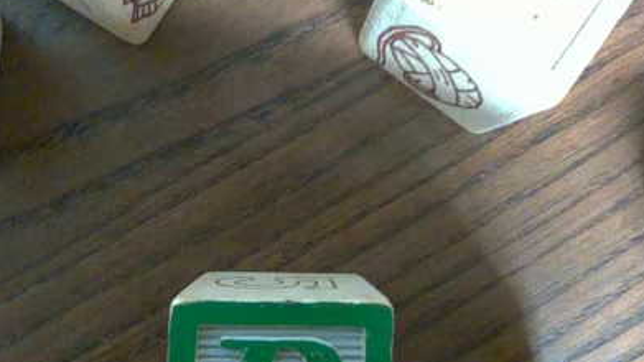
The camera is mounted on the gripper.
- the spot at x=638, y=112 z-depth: 4.2in
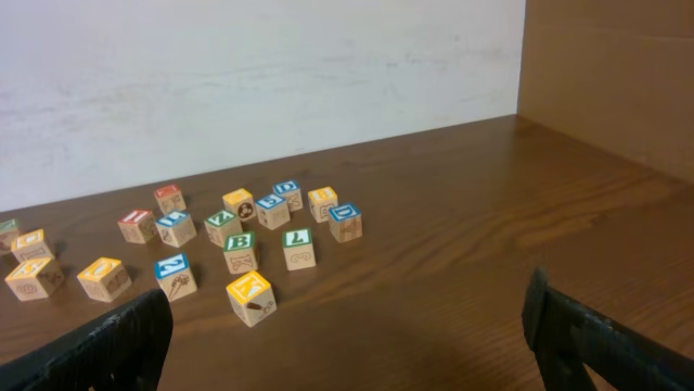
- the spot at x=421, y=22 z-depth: 23.5in
